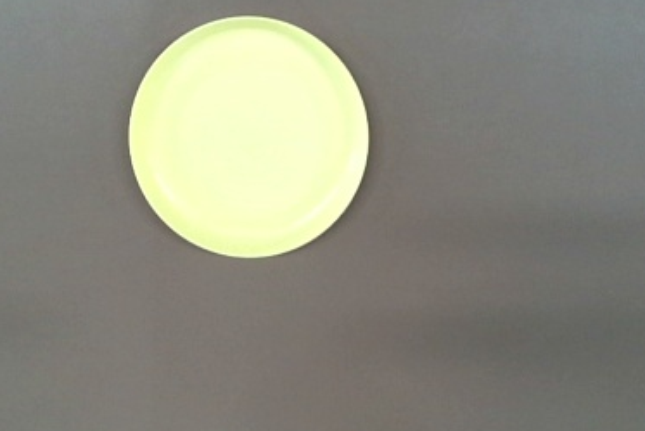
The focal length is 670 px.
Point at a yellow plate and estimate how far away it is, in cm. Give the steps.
Location: (251, 135)
Opposite edges: (195, 30), (302, 244)
Apparent size = √((302 - 195)² + (244 - 30)²) = 239 px
Physical size ≈ 18.4 cm
Distance = focal length × physical size / apparent size = 670 × 18.4 / 239 = 51.6 cm
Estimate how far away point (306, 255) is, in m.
0.559
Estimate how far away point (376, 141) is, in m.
0.530
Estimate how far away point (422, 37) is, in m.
0.506
